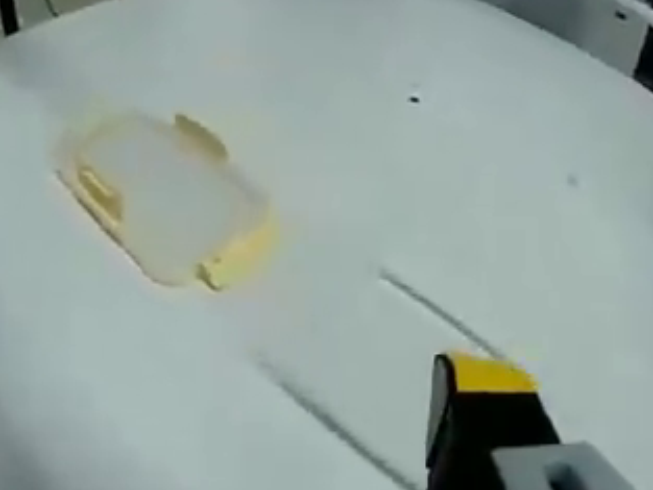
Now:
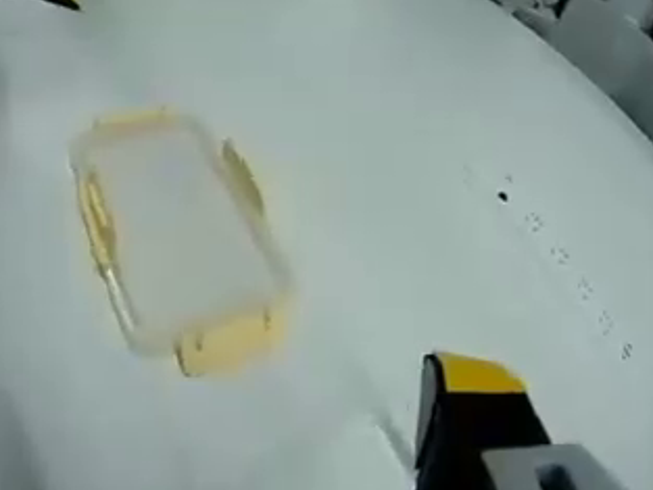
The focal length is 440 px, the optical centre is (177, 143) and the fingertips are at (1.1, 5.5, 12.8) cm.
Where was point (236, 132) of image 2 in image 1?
[184, 108]
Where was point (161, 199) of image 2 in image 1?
[141, 171]
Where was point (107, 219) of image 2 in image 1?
[109, 190]
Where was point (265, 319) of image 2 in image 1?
[260, 231]
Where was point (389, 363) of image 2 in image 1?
[381, 238]
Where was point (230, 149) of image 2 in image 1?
[184, 119]
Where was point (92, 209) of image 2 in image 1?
[92, 189]
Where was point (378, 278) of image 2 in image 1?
[340, 181]
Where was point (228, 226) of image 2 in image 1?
[203, 175]
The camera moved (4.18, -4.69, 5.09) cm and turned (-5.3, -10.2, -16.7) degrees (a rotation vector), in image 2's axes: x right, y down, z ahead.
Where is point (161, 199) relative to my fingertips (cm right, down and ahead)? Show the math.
In image 1: (141, 171)
Lens distortion: small
Corrected for the turn = (141, 171) rotated by (5.3, 10.2, 16.7) degrees = (218, 131)
Disparity in y = 131 − 199 = -68 px
Pixels from centre = 131 − 143 = -12 px
Depth = (focal length × move down − pixels from centre × move ahead) / disparity = (440 × (-4.69) − (-12) × 5.09) / (-68) = (-2063.6 − (-61.08)) / (-68) = -2002.52 / (-68) = 29.4 cm
Right of the camera = (x − centre x) × depth / focal length = (161 − 177) × 29.4 / 440 = -1.1 cm
Down from the camera = (y − centre y) × depth / focal length = (199 − 143) × 29.4 / 440 = 3.7 cm
From the fingertips = (right, down, depth) − fingertips = (-1.1, 3.7, 29.4) − (1.1, 5.5, 12.8) = (-2.2, -1.8, 16.6) cm
Would the fingertips close on that exact spot? no
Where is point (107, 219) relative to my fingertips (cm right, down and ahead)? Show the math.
In image 1: (109, 190)
Lens distortion: small
Corrected for the turn = (109, 190) rotated by (5.3, 10.2, 16.7) degrees = (182, 139)
Disparity in y = 139 − 219 = -80 px
Pixels from centre = 139 − 143 = -4 px
Depth = (focal length × move down − pixels from centre × move ahead) / disparity = (440 × (-4.69) − (-4) × 5.09) / (-80) = (-2063.6 − (-20.36)) / (-80) = -2043.24 / (-80) = 25.5 cm
Right of the camera = (x − centre x) × depth / focal length = (107 − 177) × 25.5 / 440 = -4.1 cm
Down from the camera = (y − centre y) × depth / focal length = (219 − 143) × 25.5 / 440 = 4.4 cm
From the fingertips = (right, down, depth) − fingertips = (-4.1, 4.4, 25.5) − (1.1, 5.5, 12.8) = (-5.2, -1.1, 12.7) cm
Would the fingertips close on that exact spot? no
